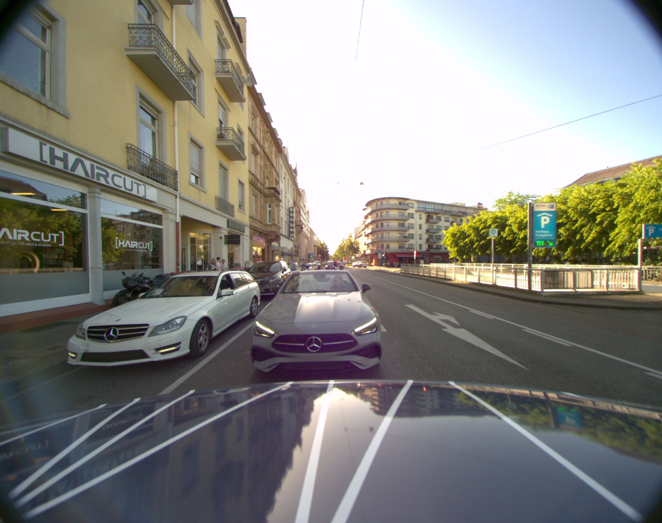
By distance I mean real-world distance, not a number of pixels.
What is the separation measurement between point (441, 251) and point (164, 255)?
68.7 m

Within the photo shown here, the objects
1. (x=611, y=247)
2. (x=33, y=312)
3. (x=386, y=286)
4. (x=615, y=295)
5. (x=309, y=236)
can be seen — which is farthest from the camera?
(x=309, y=236)

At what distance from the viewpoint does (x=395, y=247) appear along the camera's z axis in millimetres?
61148

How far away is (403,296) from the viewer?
1064 cm

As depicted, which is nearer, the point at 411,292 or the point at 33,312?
the point at 33,312

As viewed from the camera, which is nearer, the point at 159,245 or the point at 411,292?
the point at 159,245

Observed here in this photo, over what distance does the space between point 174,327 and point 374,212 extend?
2515 inches

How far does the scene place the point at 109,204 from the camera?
23.9 feet

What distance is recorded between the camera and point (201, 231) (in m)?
13.6

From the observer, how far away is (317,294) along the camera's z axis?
605 centimetres

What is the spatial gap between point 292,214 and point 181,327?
111 feet

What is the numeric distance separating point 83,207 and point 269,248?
19.0 meters

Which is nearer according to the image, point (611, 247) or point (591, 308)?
point (591, 308)

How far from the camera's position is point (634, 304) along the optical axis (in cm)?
798

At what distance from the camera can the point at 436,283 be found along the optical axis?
1684 cm

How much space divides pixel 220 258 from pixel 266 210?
10.7 metres

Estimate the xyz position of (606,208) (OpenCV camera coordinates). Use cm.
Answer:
(1984, -403, 1680)

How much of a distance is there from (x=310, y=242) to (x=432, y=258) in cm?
3840

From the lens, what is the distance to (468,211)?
7266 centimetres

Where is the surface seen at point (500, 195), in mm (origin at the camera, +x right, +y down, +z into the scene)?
(32016, -12971, 44330)

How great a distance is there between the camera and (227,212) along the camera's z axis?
1492 cm

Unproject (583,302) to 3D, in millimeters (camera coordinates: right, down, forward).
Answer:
(9233, 1411, 8532)

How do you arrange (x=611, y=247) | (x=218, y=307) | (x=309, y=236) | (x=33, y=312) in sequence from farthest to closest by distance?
1. (x=309, y=236)
2. (x=611, y=247)
3. (x=33, y=312)
4. (x=218, y=307)
